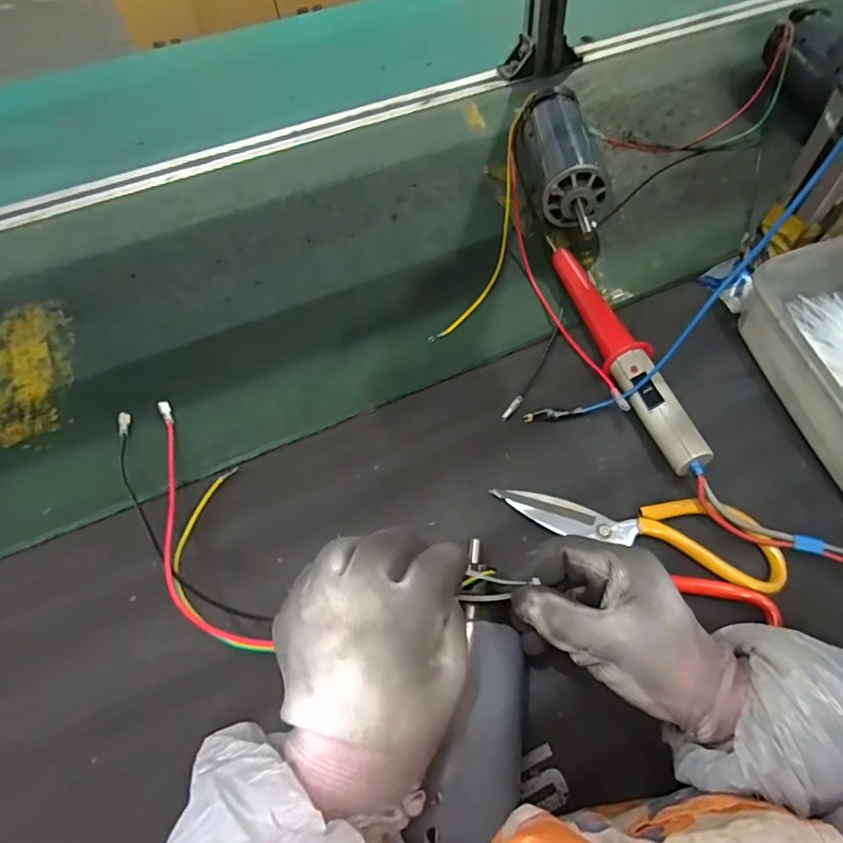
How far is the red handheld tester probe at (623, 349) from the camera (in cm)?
43.9
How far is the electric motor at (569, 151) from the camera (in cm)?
54.8
